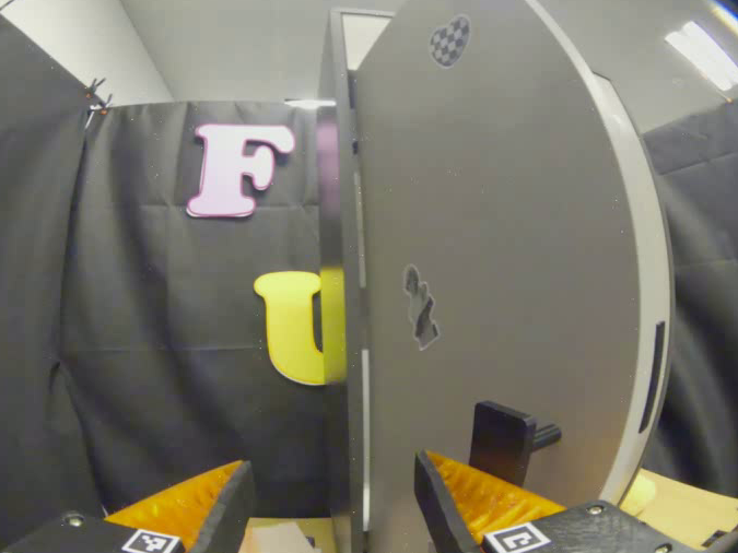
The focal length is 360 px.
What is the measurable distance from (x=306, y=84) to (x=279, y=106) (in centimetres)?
196.3

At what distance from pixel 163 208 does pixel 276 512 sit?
3.501ft

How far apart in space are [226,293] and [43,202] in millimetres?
595

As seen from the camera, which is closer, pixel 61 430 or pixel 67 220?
pixel 61 430

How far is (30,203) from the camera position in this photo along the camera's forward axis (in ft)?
1.740

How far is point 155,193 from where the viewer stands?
82.4cm

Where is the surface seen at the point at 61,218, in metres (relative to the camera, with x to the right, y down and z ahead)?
(-0.824, -0.193, 0.664)

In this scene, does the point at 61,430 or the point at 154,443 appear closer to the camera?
the point at 61,430

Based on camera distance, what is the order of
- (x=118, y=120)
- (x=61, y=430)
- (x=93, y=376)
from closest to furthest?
(x=61, y=430) → (x=93, y=376) → (x=118, y=120)

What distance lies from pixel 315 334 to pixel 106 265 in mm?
614

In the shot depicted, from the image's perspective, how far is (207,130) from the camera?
0.895m

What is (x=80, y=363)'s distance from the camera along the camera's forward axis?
65.7 cm

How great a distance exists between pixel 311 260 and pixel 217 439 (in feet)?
2.028

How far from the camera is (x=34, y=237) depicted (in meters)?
0.549

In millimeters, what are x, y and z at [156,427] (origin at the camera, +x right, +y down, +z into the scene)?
(-542, 454, 709)

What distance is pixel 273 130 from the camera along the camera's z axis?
971mm

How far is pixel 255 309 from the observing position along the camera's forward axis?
2.853 feet

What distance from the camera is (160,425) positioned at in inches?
28.09

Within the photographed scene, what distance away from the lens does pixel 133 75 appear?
1.555m

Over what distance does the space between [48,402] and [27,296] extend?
29.3cm

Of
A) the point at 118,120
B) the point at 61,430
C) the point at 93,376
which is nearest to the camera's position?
the point at 61,430

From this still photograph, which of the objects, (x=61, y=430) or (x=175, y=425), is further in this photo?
(x=175, y=425)

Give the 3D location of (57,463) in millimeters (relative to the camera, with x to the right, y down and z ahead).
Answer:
(-704, 502, 444)
